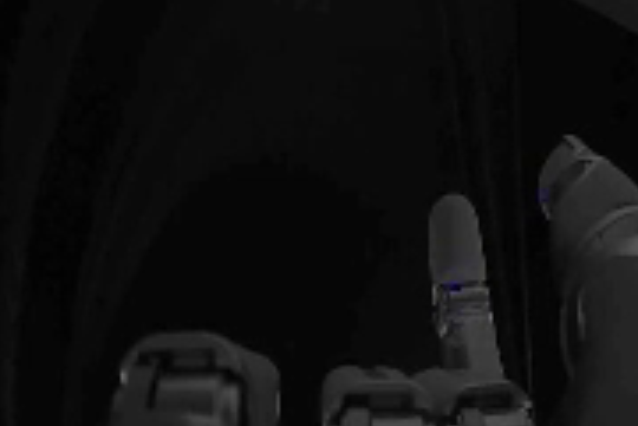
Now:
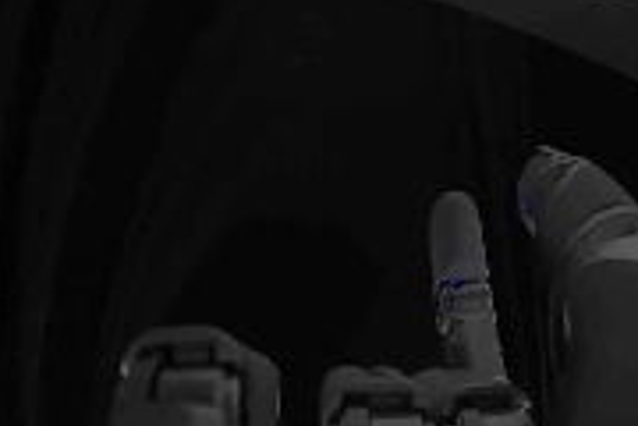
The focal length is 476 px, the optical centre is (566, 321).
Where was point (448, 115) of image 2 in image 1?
[434, 56]
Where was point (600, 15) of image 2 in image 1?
out of view
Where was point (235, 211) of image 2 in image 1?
[214, 151]
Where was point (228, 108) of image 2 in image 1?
[208, 45]
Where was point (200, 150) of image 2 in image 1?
[179, 89]
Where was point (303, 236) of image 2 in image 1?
[283, 176]
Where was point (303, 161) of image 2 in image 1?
[284, 100]
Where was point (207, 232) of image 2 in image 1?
[185, 172]
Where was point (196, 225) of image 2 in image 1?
[174, 165]
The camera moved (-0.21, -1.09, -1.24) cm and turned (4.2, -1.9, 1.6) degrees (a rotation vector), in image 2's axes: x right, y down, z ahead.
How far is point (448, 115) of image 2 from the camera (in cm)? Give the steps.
Match in image 1: (434, 56)
Lens distortion: too large to triangulate
Depth by eye ≈ 84.9 cm
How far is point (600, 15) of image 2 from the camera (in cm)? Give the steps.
Match in image 1: out of view, so can't triangulate
Depth by eye ≈ 52.3 cm
